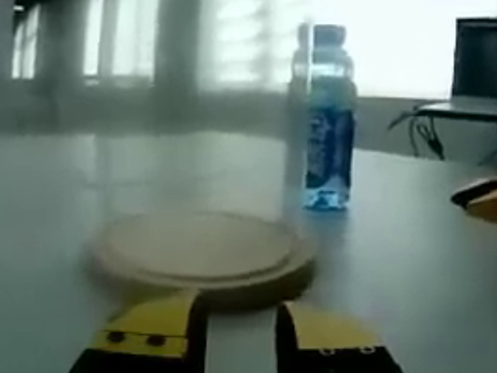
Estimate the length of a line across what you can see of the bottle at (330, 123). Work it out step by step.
True span ~ 21.7 cm
Opposite edges: (327, 211), (334, 25)
Span in pixels = sqrt((334 - 327)**2 + (211 - 25)**2) = 186 px
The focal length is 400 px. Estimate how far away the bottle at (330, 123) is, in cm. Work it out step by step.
Depth = focal length * true span / span in pixels = 400 * 21.7 / 186 = 46.7 cm
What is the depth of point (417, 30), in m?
1.378
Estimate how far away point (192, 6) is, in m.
0.210
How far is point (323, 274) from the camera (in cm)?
29.4
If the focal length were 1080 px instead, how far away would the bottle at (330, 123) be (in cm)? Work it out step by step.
Depth = focal length * true span / span in pixels = 1080 * 21.7 / 186 = 126.0 cm
